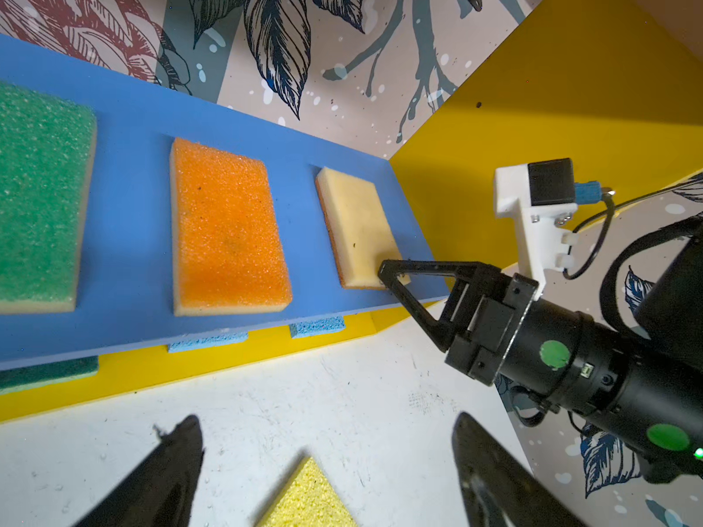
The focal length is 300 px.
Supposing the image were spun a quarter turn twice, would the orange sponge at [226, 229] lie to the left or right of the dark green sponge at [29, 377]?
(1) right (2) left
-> (2)
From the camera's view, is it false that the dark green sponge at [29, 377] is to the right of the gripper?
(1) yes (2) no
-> (1)
